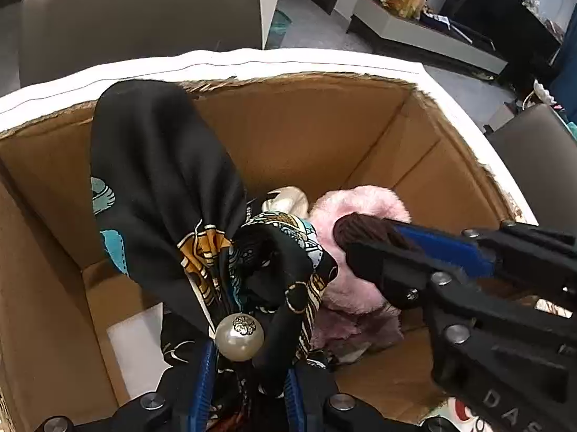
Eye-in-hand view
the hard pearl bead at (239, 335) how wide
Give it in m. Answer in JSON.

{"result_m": 0.015}

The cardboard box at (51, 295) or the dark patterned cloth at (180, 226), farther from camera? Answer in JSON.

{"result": "cardboard box"}

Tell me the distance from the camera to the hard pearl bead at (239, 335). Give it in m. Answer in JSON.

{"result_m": 0.098}

